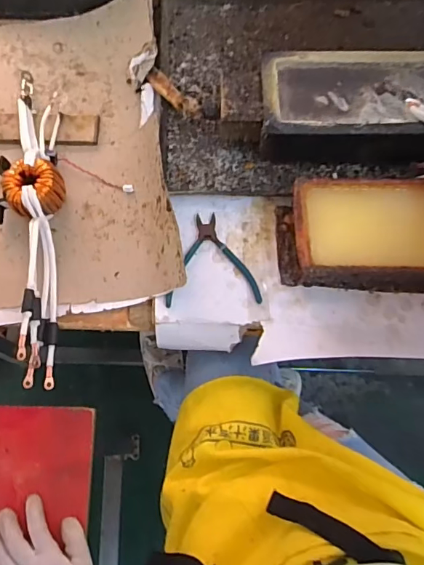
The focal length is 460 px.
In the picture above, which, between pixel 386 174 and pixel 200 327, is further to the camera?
pixel 386 174

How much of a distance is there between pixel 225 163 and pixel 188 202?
0.288 feet

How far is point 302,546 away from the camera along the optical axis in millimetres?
458

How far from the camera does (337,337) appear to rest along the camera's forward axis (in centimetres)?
61.1

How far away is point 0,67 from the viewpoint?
0.774 metres

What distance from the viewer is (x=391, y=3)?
825mm

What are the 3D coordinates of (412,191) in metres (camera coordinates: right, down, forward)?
(0.264, -0.121, 0.630)

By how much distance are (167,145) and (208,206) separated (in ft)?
0.396

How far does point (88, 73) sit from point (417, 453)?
53.72 inches

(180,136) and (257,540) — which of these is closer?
(257,540)

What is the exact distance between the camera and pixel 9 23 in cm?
80.6

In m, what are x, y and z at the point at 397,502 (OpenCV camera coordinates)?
(0.202, 0.242, 0.520)

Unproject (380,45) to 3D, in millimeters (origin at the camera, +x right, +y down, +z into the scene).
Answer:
(282, -401, 798)

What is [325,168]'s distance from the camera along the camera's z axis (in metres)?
0.705

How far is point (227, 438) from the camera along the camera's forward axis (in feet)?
1.892

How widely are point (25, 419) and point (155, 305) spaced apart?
253 millimetres

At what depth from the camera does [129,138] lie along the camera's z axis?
0.729m

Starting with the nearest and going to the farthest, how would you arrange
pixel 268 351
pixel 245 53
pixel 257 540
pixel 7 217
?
pixel 257 540
pixel 268 351
pixel 7 217
pixel 245 53

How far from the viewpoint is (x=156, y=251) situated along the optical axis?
64.2 cm

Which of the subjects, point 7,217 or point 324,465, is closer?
point 324,465

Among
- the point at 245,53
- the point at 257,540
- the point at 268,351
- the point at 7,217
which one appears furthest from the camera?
the point at 245,53

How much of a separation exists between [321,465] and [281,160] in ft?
1.406

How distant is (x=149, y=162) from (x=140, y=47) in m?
0.221
